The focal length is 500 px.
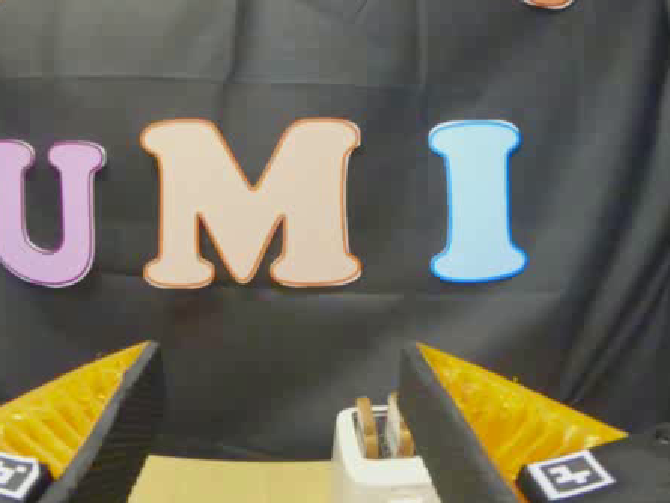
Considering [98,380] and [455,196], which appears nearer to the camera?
[98,380]

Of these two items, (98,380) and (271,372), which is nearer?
(98,380)

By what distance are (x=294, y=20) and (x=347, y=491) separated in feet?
2.713

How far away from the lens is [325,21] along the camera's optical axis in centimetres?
77.0

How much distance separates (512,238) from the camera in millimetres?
816

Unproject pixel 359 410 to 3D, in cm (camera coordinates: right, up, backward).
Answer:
(3.3, -23.3, -59.2)

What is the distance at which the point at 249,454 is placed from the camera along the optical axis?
2.734 feet

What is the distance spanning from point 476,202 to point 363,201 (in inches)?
7.69

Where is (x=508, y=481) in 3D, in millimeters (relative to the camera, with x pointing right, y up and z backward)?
(35, -55, -84)

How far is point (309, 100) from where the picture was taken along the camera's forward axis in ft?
2.548

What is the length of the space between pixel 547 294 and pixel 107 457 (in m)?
0.835

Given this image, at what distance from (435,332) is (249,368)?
1.067 ft

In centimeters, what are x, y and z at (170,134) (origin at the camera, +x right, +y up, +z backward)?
(-27.4, 21.4, -75.2)

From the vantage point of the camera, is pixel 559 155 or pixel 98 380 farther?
pixel 559 155

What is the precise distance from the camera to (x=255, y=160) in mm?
776

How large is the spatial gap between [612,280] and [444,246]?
0.349 metres

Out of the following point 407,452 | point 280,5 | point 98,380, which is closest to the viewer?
point 98,380

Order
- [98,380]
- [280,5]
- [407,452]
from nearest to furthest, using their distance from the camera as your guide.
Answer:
[98,380] → [407,452] → [280,5]

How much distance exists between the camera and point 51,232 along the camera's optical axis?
75.3cm

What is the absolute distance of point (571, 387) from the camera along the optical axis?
833 millimetres

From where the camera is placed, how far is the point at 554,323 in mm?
815

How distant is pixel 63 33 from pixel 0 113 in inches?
8.33

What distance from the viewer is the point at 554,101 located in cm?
80.0
